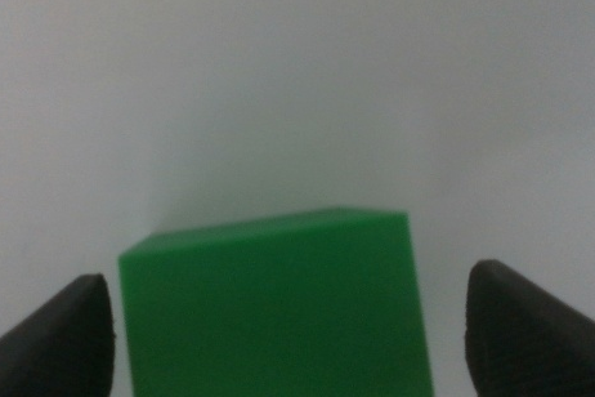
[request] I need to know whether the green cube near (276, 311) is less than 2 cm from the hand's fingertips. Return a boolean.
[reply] true
